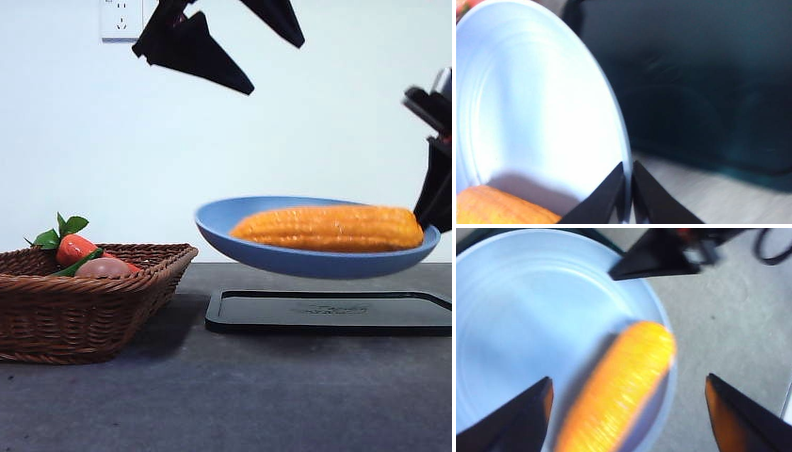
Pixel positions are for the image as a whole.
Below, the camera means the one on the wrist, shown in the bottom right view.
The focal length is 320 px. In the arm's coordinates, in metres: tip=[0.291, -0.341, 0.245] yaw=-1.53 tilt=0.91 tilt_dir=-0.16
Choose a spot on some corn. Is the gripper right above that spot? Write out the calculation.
Corn: at (617, 412)
Where the gripper would land: (585, 439)
Gap right in the image ≈ 0.025 m
Gap up in the image ≈ 0.021 m
Image right, in the arm's axes = (cos(yaw), sin(yaw)) = (cos(-1.53), sin(-1.53)) = (0.041, -0.999)
Image up, in the arm's axes = (-sin(yaw), cos(yaw)) = (0.999, 0.041)
Move = gap right * image right + gap up * image up = 0.025 * (0.041, -0.999) + 0.021 * (0.999, 0.041) = (0.022, -0.024) m
Target = tip + move = (0.291, -0.341) + (0.022, -0.024) = (0.313, -0.365) m
Length of the move = sqrt(0.022^2 + (-0.024)^2) = 0.033 m
Lined up (within 0.02 m)? 0.033 >= 0.02, so no
